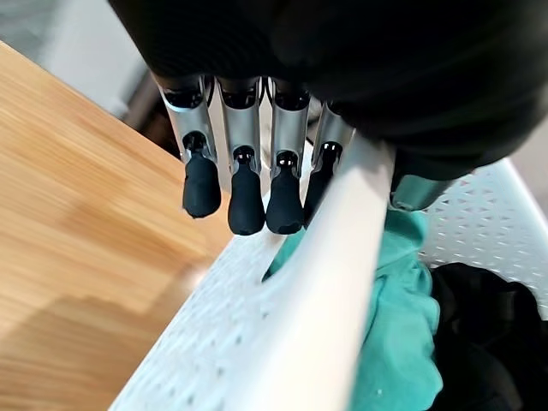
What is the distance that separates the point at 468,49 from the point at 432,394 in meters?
0.170

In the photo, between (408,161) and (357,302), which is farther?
(408,161)

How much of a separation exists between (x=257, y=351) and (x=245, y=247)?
0.124 metres

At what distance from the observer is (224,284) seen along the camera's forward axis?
158mm

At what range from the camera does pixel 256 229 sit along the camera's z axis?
114mm

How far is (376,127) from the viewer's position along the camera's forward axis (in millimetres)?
68

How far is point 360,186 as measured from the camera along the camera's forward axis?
69 millimetres

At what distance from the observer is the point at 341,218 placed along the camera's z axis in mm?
64

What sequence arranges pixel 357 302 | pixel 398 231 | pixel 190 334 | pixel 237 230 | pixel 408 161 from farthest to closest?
pixel 398 231 > pixel 190 334 > pixel 237 230 > pixel 408 161 > pixel 357 302

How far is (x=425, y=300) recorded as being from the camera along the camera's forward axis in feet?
0.633

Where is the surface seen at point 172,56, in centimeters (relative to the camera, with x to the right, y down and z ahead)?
(-2.4, -3.7, 6.1)

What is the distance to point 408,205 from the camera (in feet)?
0.329

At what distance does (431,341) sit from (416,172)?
149 mm

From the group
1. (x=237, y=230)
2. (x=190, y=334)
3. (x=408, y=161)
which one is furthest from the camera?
(x=190, y=334)

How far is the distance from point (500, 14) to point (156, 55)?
0.065m

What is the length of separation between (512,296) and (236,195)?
24.7cm

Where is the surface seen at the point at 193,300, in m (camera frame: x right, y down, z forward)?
(-0.071, 0.066, 0.223)

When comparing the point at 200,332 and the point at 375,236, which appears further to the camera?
the point at 200,332

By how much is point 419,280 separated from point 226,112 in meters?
0.193

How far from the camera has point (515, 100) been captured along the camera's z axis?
5.3 centimetres

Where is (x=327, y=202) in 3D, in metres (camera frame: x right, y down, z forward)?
(0.012, -0.005, 0.069)

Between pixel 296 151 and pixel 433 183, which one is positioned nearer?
pixel 433 183

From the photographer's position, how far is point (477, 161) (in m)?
0.073
